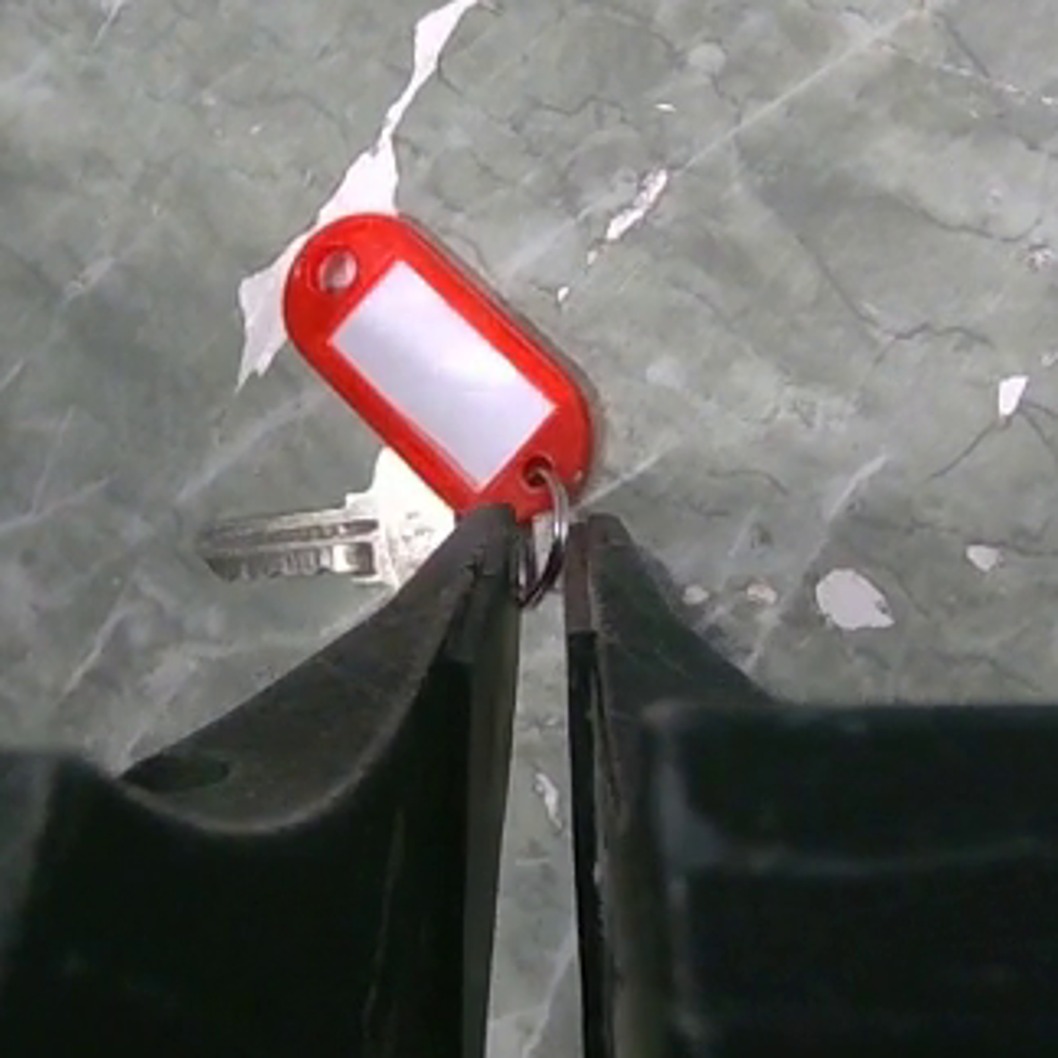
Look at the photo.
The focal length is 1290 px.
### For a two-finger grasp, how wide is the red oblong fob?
About 2.3 cm.

